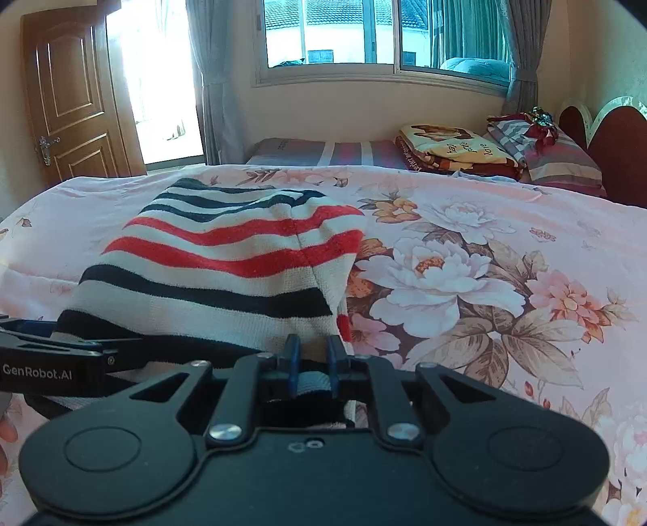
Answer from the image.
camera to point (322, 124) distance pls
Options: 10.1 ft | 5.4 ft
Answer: 5.4 ft
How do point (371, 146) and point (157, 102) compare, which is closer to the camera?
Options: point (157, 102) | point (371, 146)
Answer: point (371, 146)
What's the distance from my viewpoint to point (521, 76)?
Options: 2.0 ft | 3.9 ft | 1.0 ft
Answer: 3.9 ft
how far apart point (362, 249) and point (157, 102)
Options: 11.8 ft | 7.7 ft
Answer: 11.8 ft
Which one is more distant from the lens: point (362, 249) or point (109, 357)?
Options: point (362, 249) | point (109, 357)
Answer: point (362, 249)
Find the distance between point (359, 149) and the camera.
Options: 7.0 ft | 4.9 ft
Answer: 4.9 ft
